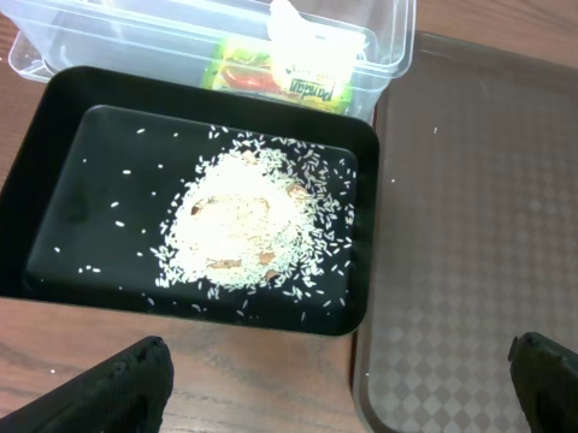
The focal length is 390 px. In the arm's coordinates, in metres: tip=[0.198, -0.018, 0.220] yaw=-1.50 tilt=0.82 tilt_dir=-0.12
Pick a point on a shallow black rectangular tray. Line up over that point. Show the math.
Shallow black rectangular tray: at (83, 143)
Spot straight below the gripper: (278, 356)
Offset right in the image: about -0.175 m
Offset up in the image: about 0.171 m
Image right, in the arm's axes = (cos(yaw), sin(yaw)) = (cos(-1.50), sin(-1.50)) = (0.071, -0.997)
Image up, in the arm's axes = (-sin(yaw), cos(yaw)) = (0.997, 0.071)
Move = offset right * image right + offset up * image up = -0.175 * (0.071, -0.997) + 0.171 * (0.997, 0.071) = (0.158, 0.187) m
New position = tip + move = (0.198, -0.018) + (0.158, 0.187) = (0.356, 0.169) m
Distance to move = sqrt(0.158^2 + 0.187^2) = 0.245 m
Lined up already (within 0.02 m)? 0.245 >= 0.02, so no
